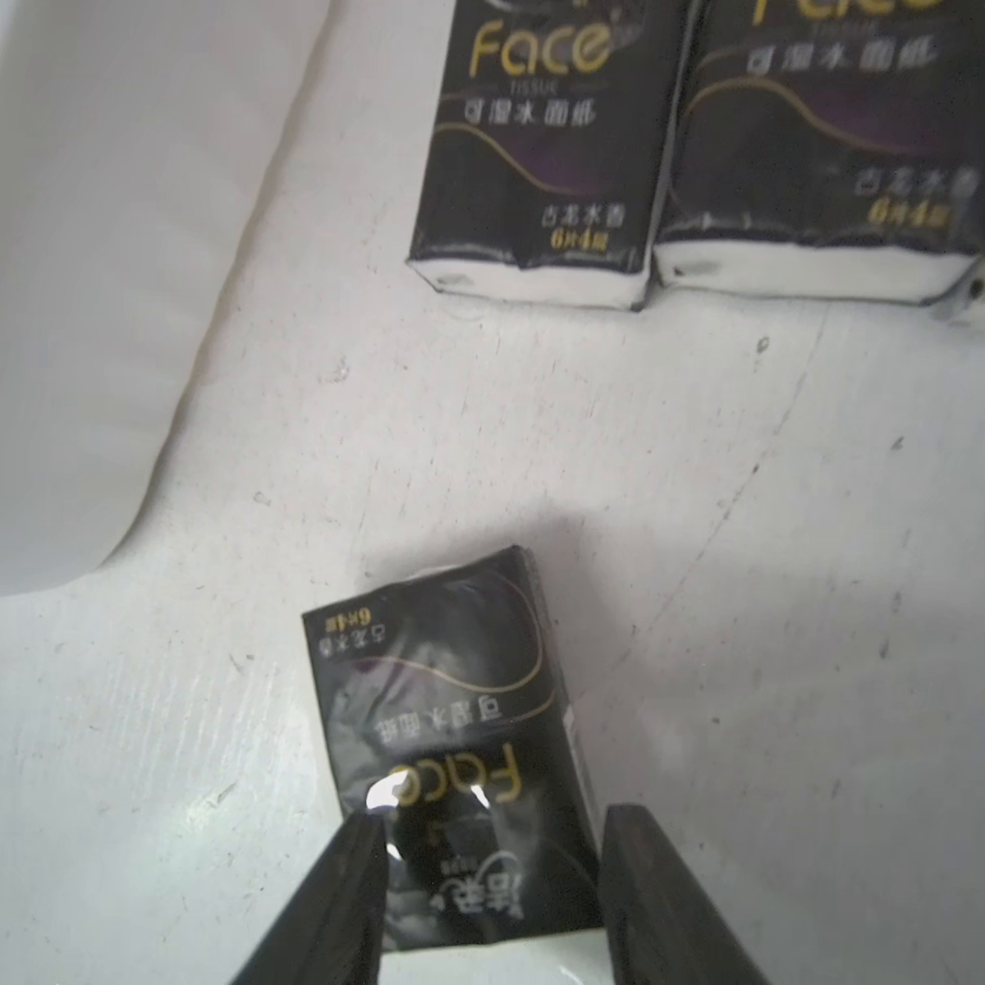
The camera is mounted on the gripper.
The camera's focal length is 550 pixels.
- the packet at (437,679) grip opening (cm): 4.0
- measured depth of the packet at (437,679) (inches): 3.5
